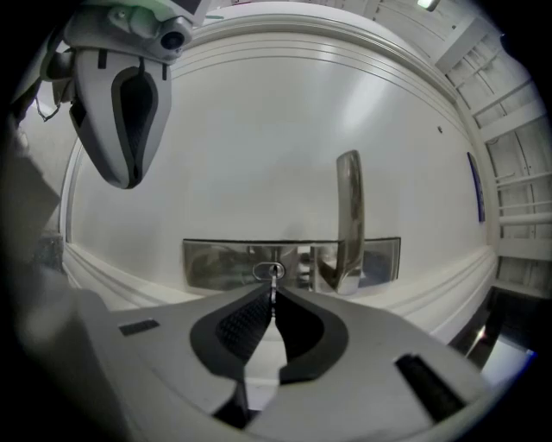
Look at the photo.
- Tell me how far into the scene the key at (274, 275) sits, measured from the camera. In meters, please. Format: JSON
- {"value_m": 0.146}
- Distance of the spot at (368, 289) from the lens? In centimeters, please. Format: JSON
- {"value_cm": 14.6}
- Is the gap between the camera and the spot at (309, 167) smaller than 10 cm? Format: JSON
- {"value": false}
